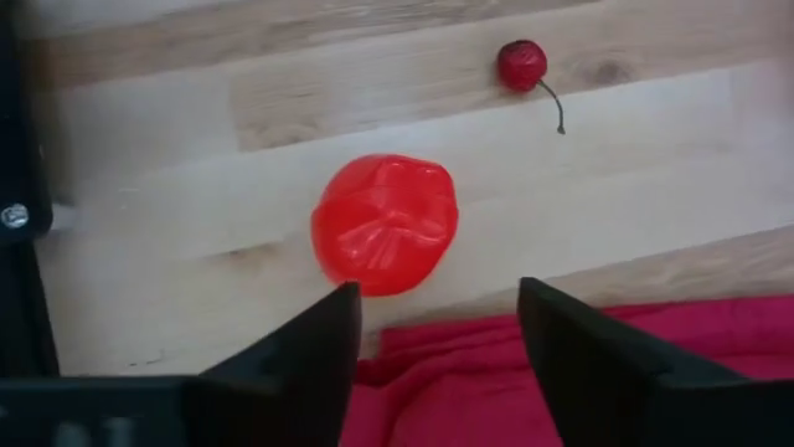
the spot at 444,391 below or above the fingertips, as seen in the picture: below
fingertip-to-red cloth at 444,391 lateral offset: 9 mm to the right
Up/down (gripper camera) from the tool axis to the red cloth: down
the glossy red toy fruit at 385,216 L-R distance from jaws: 16 mm to the left
